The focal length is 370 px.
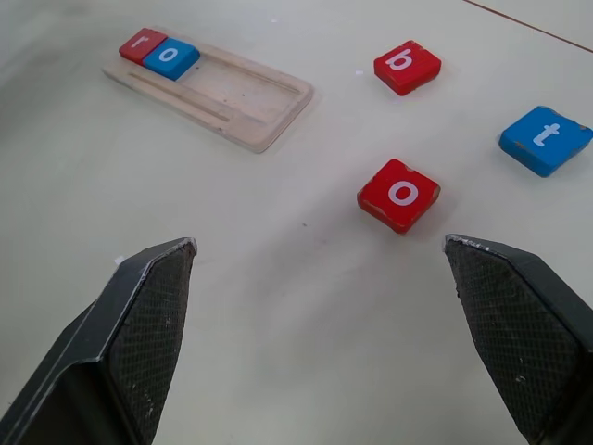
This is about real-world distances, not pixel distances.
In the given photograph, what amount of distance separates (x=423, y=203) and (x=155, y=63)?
0.721ft

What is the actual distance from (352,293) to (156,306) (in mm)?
112

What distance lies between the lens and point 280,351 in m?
0.16

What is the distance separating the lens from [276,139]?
8.74 inches

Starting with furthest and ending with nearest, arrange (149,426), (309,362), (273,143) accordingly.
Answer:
1. (273,143)
2. (309,362)
3. (149,426)

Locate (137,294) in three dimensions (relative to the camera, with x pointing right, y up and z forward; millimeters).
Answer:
(-28, -13, 67)

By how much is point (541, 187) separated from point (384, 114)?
0.09m

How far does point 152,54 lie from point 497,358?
0.963ft

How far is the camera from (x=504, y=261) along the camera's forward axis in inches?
2.98

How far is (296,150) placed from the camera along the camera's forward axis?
0.22m

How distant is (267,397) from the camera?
153mm

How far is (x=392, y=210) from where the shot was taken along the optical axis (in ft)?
0.58

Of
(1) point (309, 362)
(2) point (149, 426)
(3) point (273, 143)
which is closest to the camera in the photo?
(2) point (149, 426)

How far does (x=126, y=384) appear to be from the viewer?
61 mm

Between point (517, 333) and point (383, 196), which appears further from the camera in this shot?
point (383, 196)

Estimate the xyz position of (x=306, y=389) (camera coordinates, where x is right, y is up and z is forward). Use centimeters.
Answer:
(0.6, -7.0, 15.1)

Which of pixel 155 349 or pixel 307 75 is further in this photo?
pixel 307 75

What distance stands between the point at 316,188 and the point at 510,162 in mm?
100

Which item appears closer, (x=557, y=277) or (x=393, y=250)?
(x=557, y=277)

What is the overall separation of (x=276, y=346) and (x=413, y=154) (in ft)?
0.41

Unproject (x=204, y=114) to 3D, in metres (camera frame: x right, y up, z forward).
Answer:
(-0.058, 0.071, 0.240)

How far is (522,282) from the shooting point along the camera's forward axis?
70mm

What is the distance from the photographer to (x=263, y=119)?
9.13 inches
